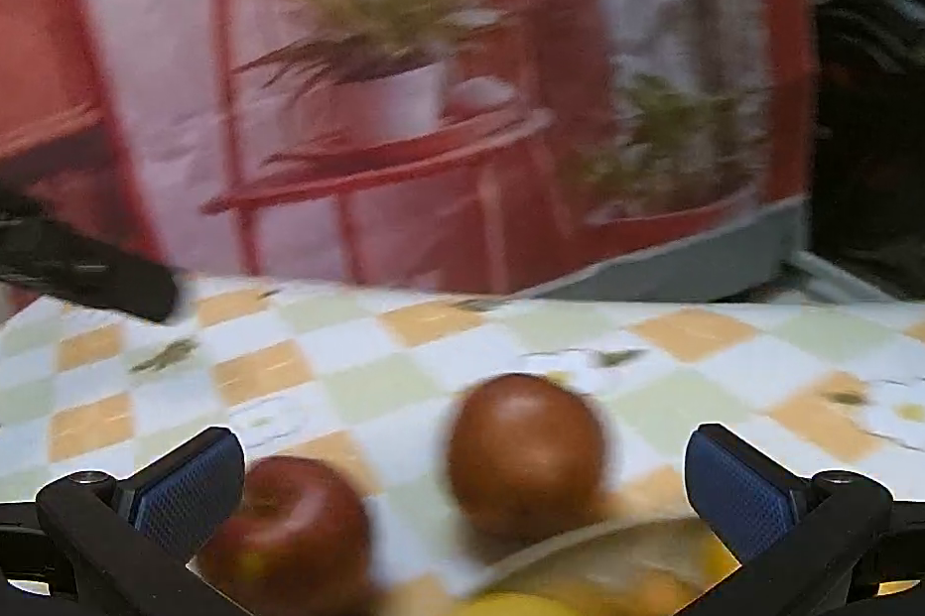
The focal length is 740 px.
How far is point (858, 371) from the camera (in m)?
0.33
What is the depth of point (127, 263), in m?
0.20
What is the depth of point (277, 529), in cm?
22.5
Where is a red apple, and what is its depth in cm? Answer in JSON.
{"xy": [292, 557], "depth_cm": 22.0}
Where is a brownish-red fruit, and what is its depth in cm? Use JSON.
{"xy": [524, 459], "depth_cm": 25.2}
